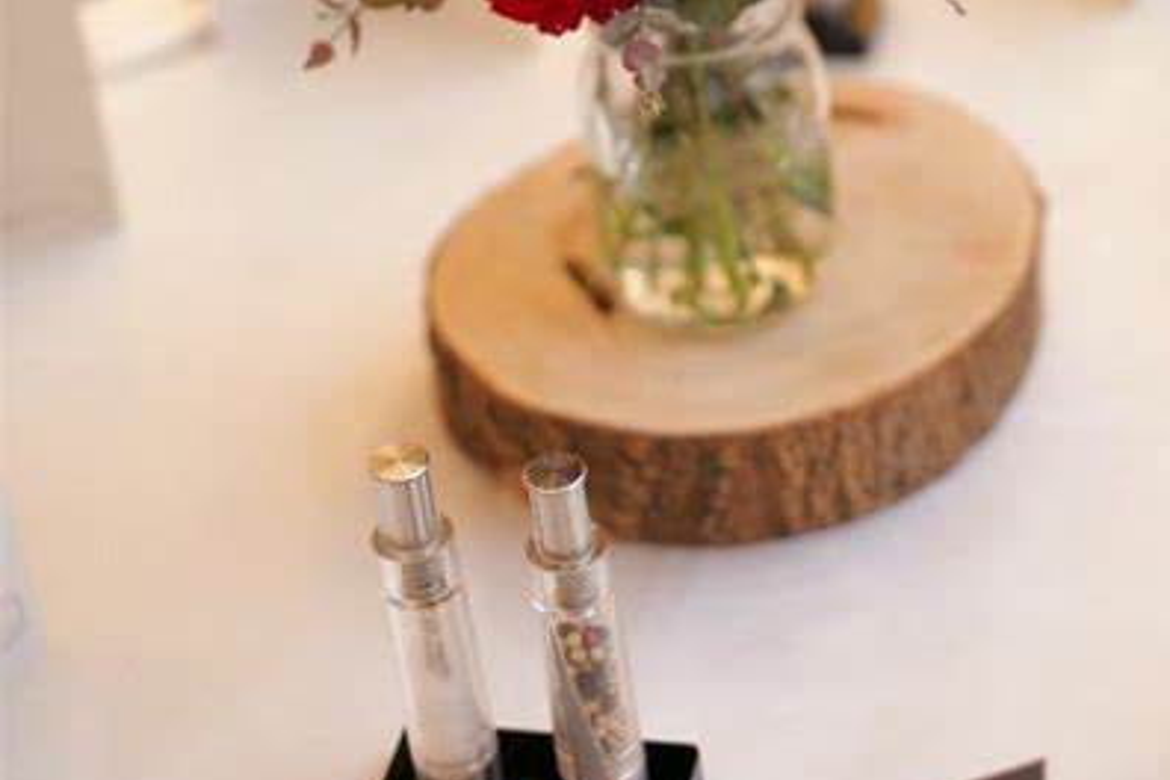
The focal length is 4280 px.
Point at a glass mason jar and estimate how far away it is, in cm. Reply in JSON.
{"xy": [713, 163], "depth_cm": 167.6}
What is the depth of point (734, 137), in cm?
167.6
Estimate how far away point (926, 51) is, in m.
1.955
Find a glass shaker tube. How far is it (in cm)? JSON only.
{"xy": [432, 636], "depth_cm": 147.6}
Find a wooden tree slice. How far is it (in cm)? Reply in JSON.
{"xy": [772, 379], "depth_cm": 165.5}
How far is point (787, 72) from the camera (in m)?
1.680
